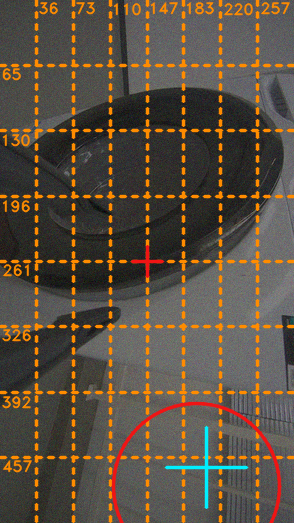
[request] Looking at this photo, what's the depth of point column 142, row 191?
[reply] 40.3 cm.
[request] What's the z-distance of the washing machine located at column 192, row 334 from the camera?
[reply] 22.6 cm.
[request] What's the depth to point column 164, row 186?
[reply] 38.8 cm.
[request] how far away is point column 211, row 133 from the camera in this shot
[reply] 35.3 cm.
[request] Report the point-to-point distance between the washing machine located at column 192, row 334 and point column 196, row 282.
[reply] 6.3 cm.
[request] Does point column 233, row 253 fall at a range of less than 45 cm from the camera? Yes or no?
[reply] Yes.
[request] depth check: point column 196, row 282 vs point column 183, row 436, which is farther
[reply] Point column 183, row 436.
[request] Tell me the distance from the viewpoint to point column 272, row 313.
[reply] 22.1 cm.
